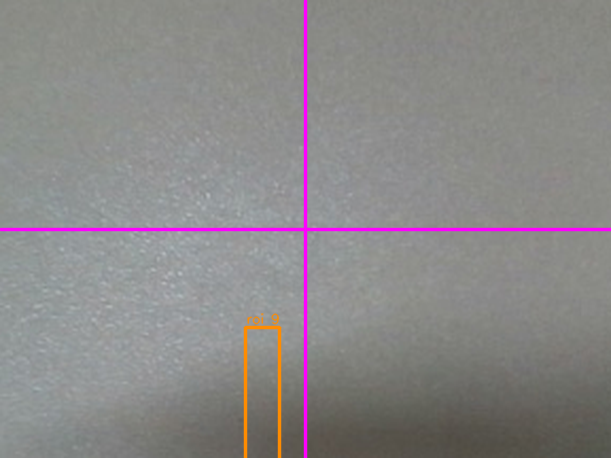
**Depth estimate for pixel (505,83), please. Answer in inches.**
7 in

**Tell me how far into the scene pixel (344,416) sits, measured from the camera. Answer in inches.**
6 in

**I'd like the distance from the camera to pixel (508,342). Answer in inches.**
6 in

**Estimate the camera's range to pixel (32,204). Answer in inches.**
7 in

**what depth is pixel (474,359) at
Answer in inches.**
6 in

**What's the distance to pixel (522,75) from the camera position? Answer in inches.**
7 in

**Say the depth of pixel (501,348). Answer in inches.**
6 in

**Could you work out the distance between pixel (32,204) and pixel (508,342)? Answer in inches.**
4 in

